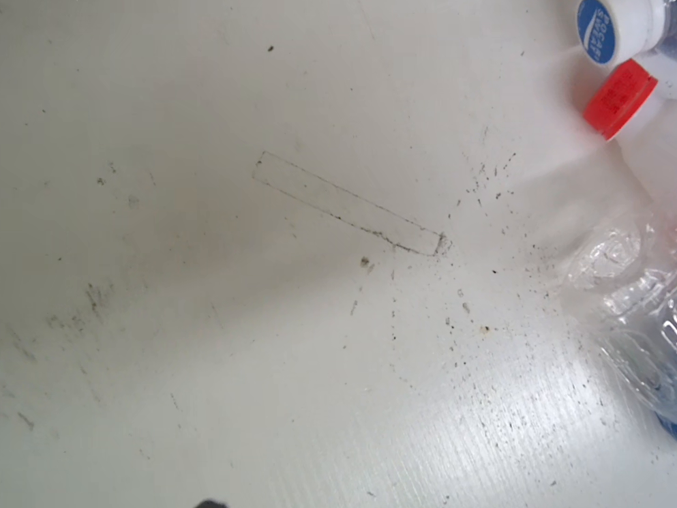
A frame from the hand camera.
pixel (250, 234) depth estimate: 209 millimetres
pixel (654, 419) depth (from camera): 196 millimetres
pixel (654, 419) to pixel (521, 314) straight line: 88 millimetres
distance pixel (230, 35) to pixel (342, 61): 45 millimetres
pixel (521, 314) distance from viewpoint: 200 millimetres
